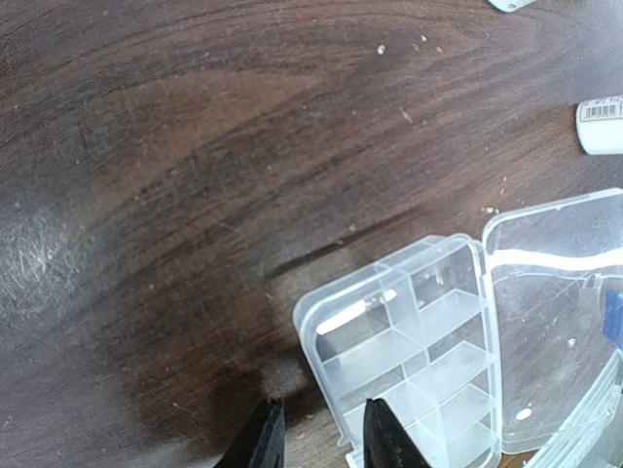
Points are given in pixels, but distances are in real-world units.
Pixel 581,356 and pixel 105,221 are 28.1 cm apart.
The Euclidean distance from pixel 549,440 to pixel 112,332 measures 28.8 cm.
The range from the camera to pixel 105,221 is 7.6 cm.
